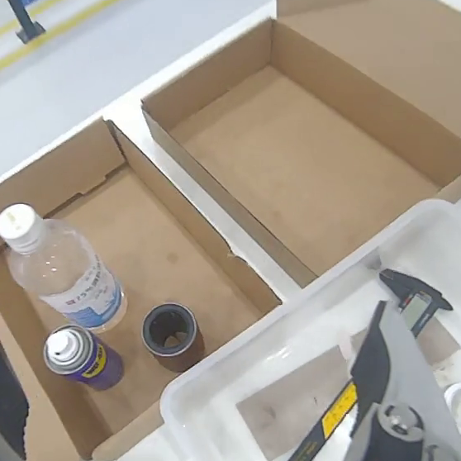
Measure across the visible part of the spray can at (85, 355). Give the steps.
Physical size ≈ 4.4 cm
Edges: (74, 381), (95, 334)
Apparent size = √((95 − 74)² + (381 − 334)²) = 51 px
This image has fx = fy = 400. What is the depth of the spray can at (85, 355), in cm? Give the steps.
Distance from the camera = focal length × physical size ÷ apparent size = 400 × 4.4 ÷ 51 = 34.5 cm
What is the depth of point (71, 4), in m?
2.134
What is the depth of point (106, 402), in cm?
40.6
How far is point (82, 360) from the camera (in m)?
0.330
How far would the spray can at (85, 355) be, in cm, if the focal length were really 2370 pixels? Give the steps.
Distance from the camera = focal length × physical size ÷ apparent size = 2370 × 4.4 ÷ 51 = 204.5 cm
